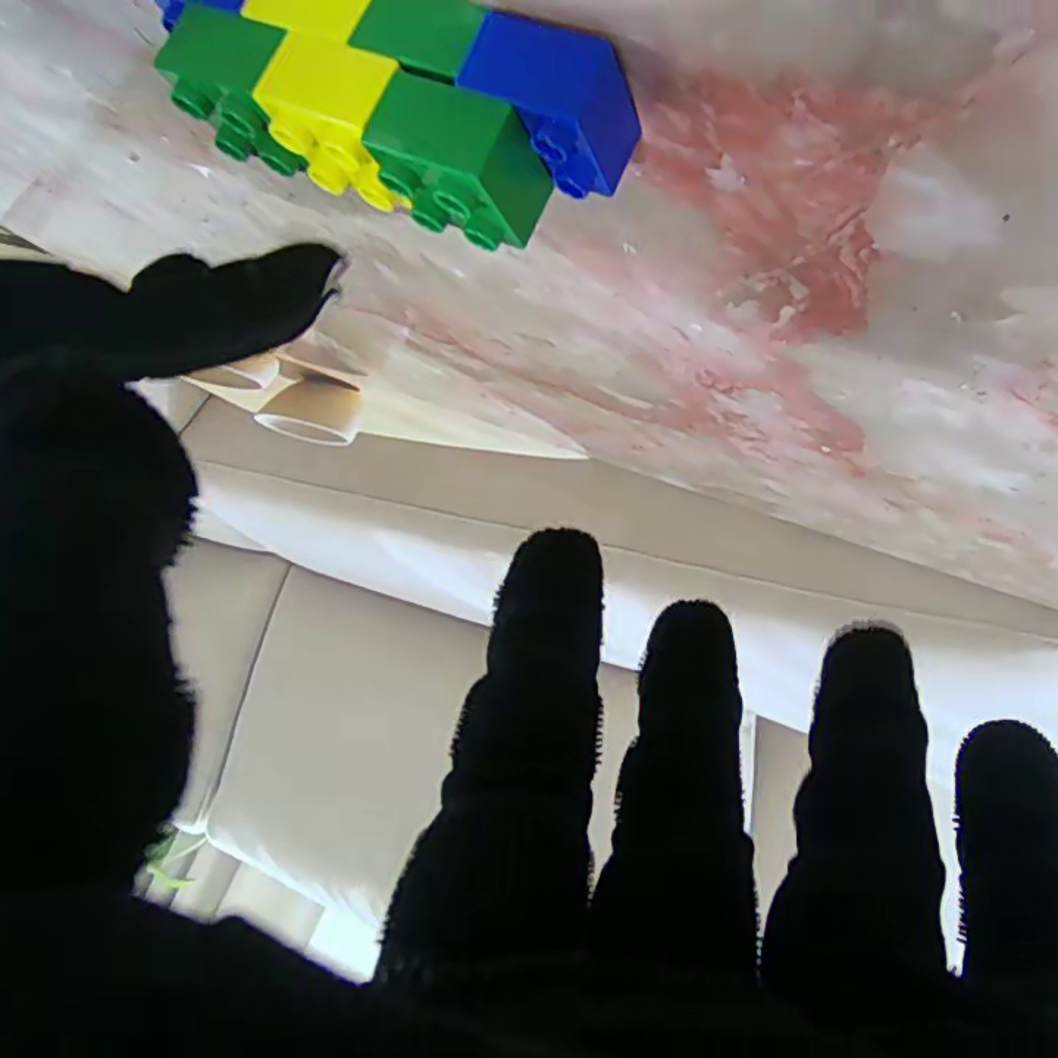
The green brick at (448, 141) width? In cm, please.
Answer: 4.3
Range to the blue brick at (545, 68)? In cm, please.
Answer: 17.3
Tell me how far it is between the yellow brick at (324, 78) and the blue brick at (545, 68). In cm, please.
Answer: 5.5
